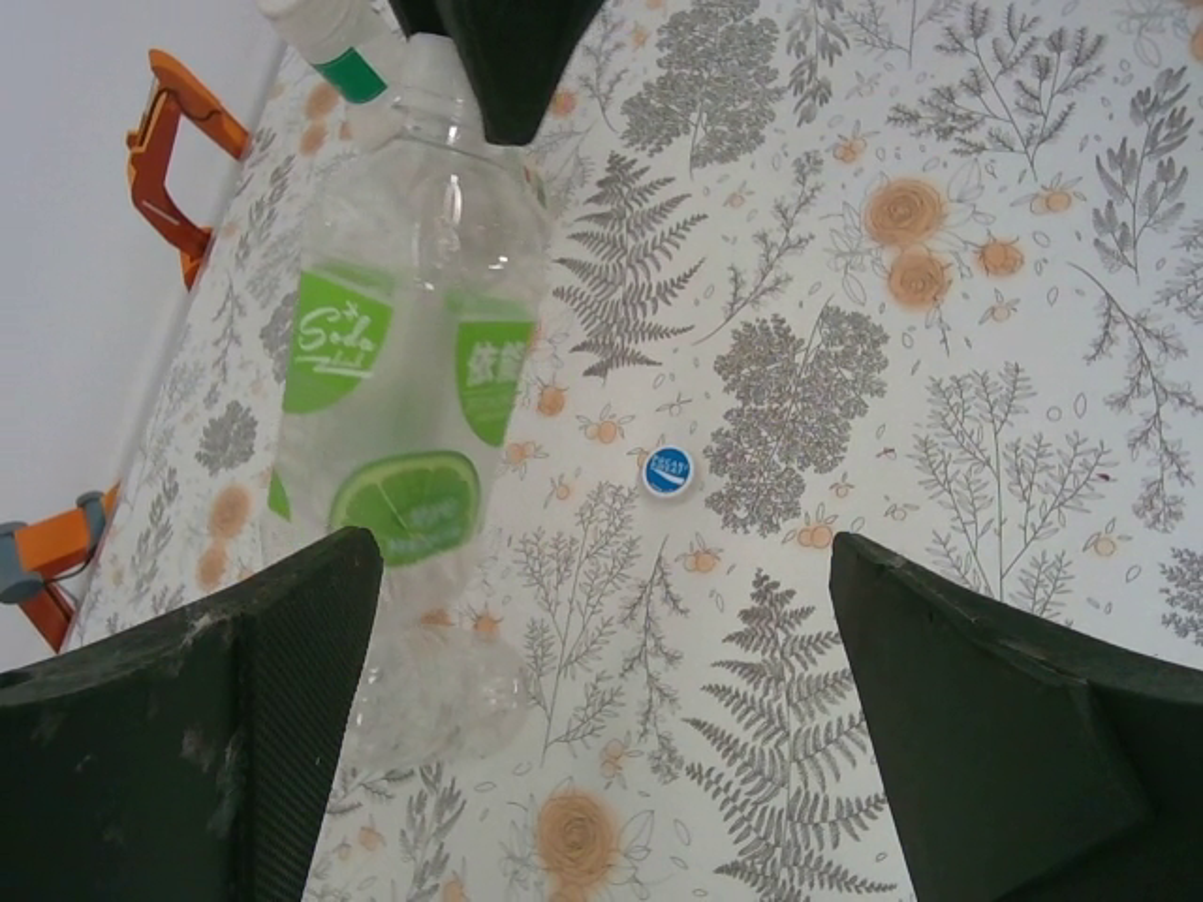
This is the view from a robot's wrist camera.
1. If the blue cap at pixel column 666, row 470 were moved halfway toward the green cap at pixel column 348, row 72, would it then be left of the green cap at pixel column 348, row 72 in the camera's view? Return JSON.
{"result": "no"}
2. Pushing the green cap at pixel column 348, row 72 over toward the blue cap at pixel column 666, row 470: left or right, camera view? Return JSON.
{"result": "right"}
